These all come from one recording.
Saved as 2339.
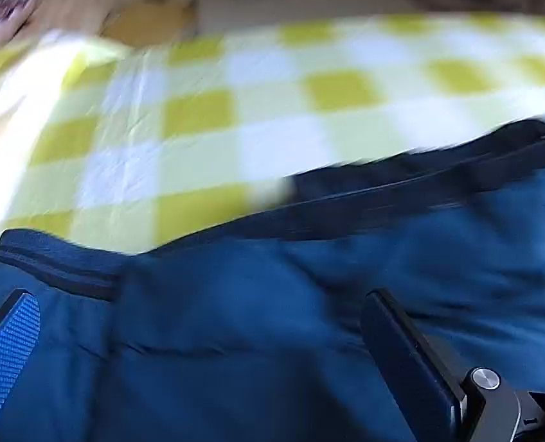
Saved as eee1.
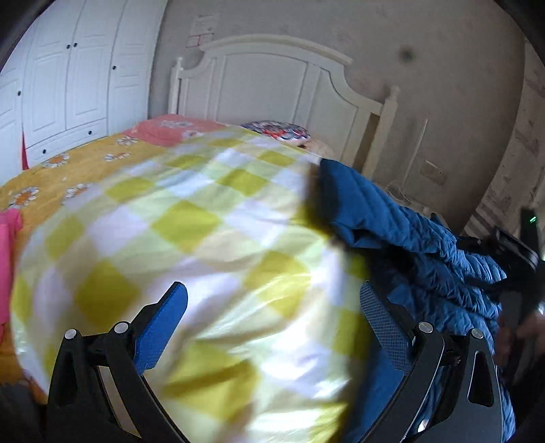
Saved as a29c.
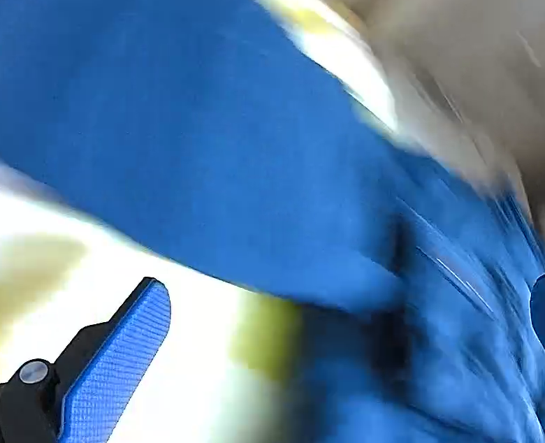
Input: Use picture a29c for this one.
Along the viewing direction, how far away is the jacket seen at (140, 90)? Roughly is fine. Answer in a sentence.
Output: It's roughly 16 cm from the lens.
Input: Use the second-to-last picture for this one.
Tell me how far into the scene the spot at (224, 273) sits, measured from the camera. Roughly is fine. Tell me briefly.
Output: Depth: 19 cm.
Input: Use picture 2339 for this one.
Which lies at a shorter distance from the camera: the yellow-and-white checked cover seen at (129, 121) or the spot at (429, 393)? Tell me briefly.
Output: The spot at (429, 393).
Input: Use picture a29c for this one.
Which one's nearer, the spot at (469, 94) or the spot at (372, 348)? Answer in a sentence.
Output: I'd say the spot at (372, 348).
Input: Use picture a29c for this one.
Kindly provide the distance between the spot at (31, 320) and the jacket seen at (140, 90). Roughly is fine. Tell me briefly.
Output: Roughly 9 cm in a straight line.
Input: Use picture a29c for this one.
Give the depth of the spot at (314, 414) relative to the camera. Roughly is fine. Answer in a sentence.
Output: That's 18 cm.
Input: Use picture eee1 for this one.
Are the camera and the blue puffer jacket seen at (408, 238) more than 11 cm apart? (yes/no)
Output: yes
